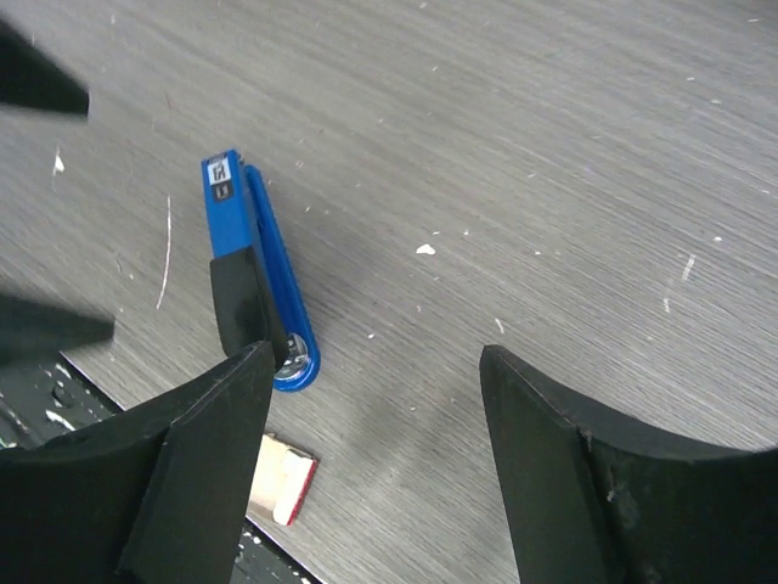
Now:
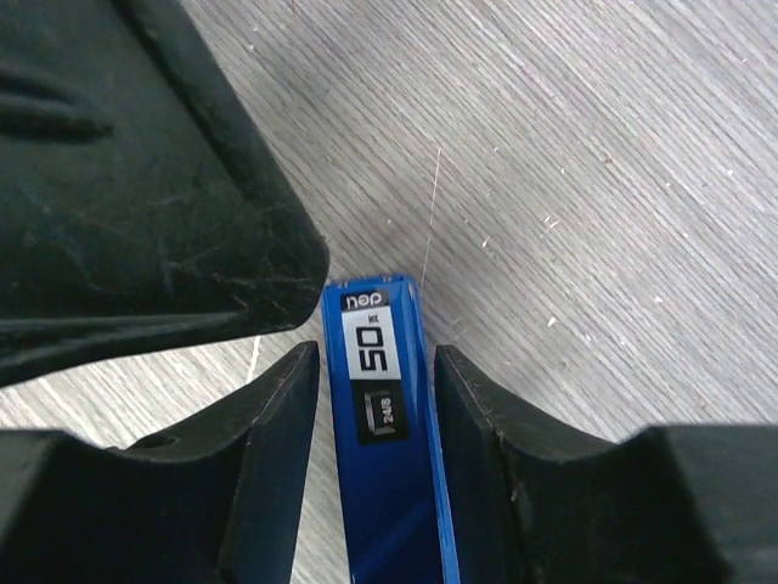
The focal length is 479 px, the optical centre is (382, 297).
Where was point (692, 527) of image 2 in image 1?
on the gripper
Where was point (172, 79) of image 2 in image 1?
moved
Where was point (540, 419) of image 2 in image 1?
on the gripper
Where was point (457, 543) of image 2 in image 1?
on the gripper
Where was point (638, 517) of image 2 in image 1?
on the gripper
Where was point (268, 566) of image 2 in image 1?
on the gripper
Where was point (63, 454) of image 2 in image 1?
on the gripper
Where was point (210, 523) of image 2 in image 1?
on the gripper
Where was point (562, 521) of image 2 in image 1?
on the gripper
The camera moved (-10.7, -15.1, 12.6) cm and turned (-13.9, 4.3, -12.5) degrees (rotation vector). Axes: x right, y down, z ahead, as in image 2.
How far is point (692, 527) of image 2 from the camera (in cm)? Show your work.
Same point in image 1: it moves with the camera, so can't triangulate
Estimated depth ≈ 3.1 cm
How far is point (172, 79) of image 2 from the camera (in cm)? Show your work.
Same point in image 1: it moved, so can't triangulate
Estimated depth ≈ 4.3 cm
